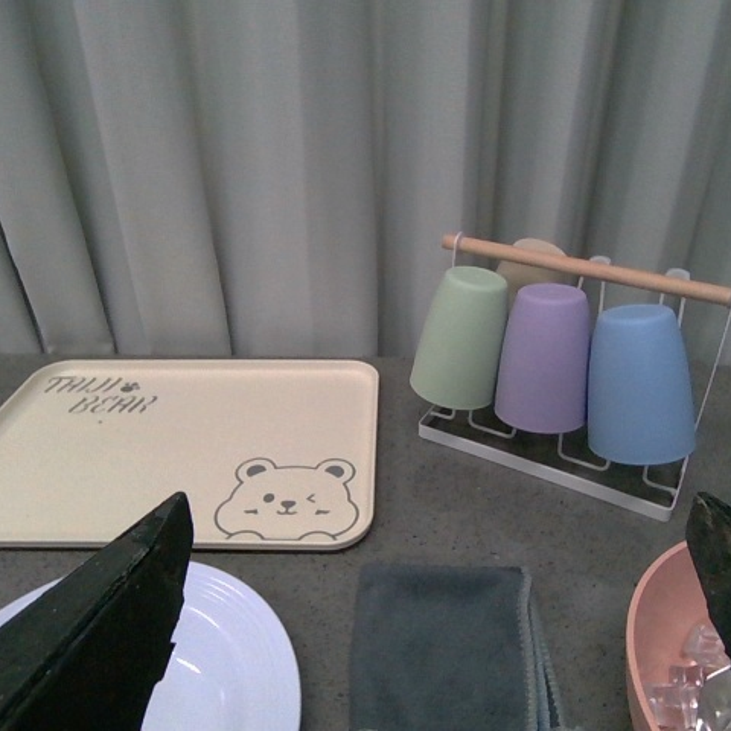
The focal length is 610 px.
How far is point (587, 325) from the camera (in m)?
0.46
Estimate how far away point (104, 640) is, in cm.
7.3
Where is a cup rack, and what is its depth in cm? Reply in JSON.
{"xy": [562, 460], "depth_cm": 52.8}
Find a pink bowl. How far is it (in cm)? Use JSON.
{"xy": [649, 631], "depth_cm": 32.3}
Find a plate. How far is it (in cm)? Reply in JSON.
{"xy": [233, 676], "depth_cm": 35.3}
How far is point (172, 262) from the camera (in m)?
0.65
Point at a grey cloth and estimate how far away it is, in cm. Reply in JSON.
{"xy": [446, 646], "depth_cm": 37.4}
